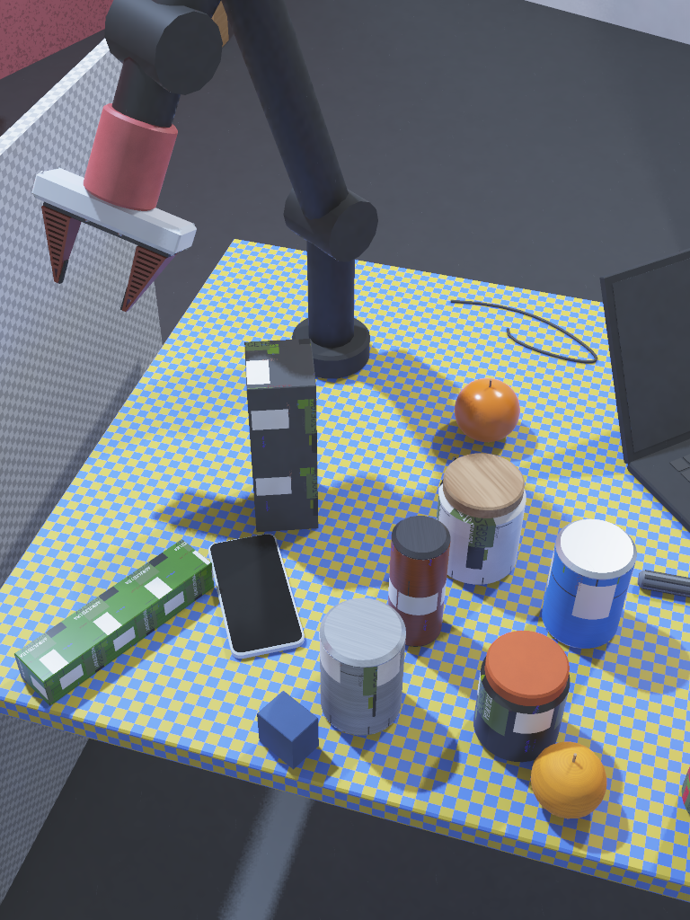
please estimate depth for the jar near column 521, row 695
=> From where the picture was taken, the jar near column 521, row 695 is about 948 millimeters away.
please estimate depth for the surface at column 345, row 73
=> From where the picture was taken, the surface at column 345, row 73 is about 3580 millimeters away.
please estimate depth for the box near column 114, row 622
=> From where the picture was taken, the box near column 114, row 622 is about 1077 millimeters away.
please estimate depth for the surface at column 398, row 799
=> From where the picture was taken, the surface at column 398, row 799 is about 988 millimeters away.
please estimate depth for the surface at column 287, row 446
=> From where the picture was taken, the surface at column 287, row 446 is about 1130 millimeters away.
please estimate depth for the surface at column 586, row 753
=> From where the picture was taken, the surface at column 586, row 753 is about 959 millimeters away.
